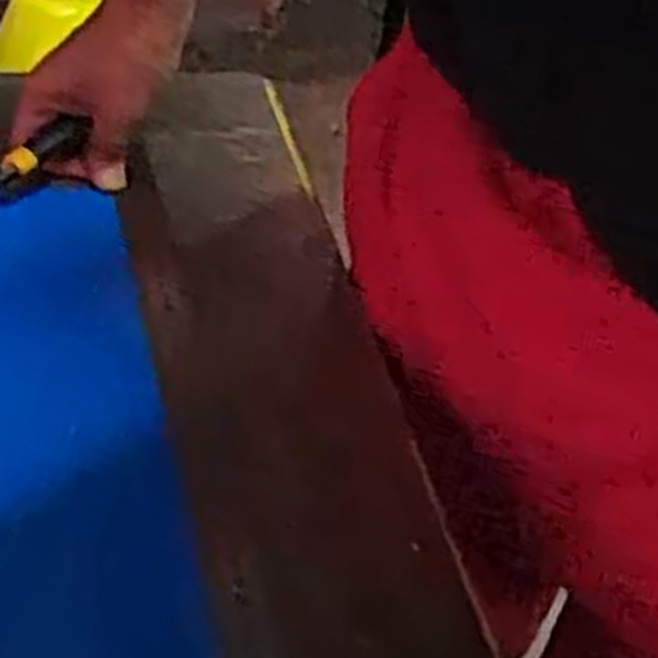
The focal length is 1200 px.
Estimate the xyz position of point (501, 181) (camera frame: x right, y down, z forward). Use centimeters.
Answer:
(7.2, -6.3, 52.2)

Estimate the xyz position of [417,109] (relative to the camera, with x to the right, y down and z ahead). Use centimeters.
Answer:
(4.1, -10.4, 57.2)

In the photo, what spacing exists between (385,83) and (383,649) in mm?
291

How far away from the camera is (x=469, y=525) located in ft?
1.781

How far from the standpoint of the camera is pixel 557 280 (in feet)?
1.690

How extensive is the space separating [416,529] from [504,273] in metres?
0.114

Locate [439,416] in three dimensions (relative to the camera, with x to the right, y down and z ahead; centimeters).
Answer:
(4.9, 3.9, 56.7)

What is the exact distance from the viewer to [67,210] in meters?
0.673

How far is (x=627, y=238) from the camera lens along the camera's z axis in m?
0.482

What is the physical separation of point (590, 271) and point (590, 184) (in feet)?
0.132

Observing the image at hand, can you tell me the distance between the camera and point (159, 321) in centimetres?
59.1

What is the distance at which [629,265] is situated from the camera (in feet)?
1.577

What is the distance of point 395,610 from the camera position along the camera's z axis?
0.463 meters

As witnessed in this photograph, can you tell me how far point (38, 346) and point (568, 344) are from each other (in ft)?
0.868

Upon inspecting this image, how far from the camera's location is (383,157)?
0.595 meters

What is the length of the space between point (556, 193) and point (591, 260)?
3.1 cm

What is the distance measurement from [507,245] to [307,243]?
0.607 ft

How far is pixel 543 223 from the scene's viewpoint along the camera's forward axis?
1.697 ft
